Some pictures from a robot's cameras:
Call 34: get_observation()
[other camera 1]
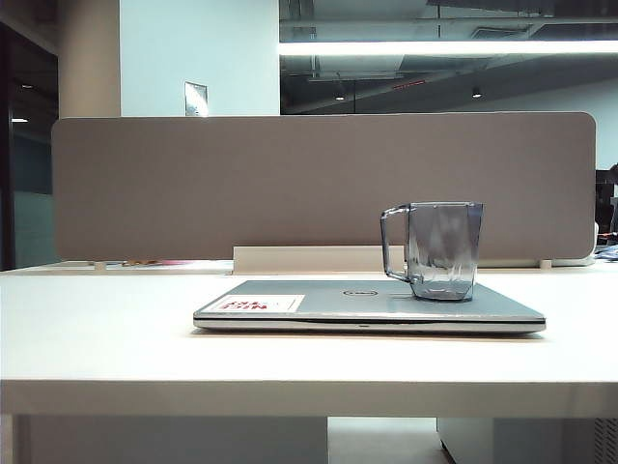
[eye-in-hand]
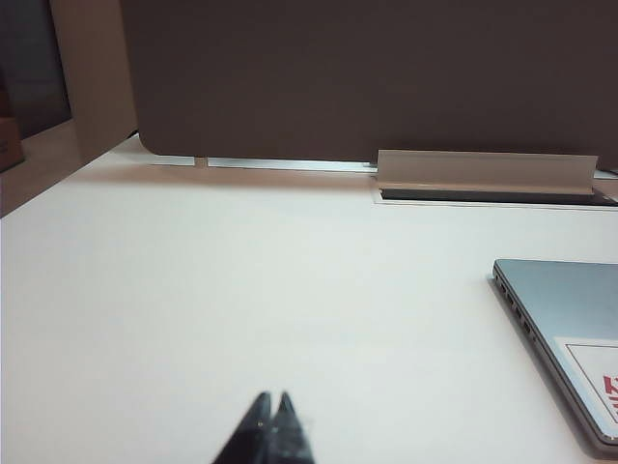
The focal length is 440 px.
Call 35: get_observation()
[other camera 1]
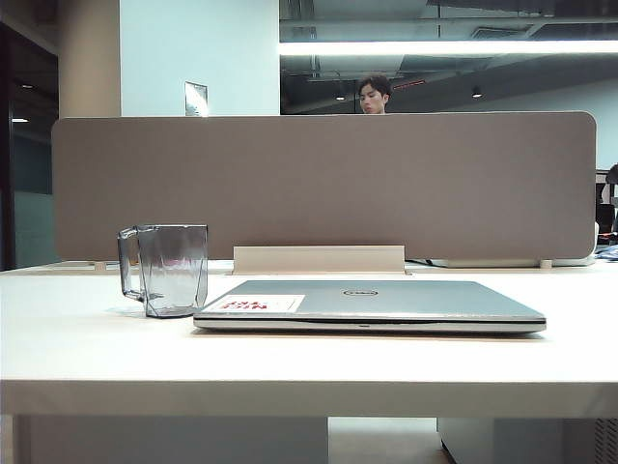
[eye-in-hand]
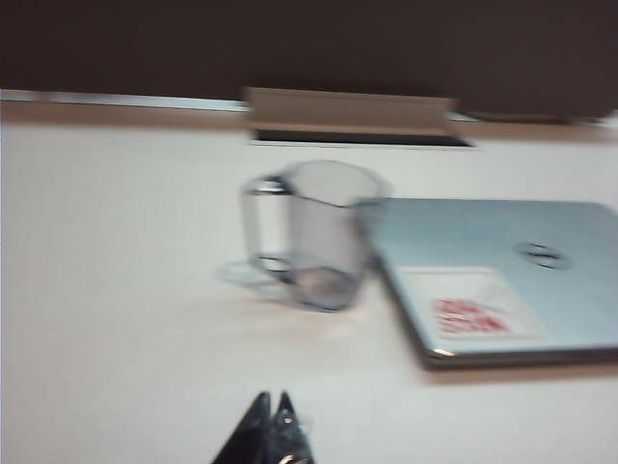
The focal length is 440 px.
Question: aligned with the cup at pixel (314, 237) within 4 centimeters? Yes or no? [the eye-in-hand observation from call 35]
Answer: no

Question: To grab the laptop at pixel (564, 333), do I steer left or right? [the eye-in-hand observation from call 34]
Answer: right

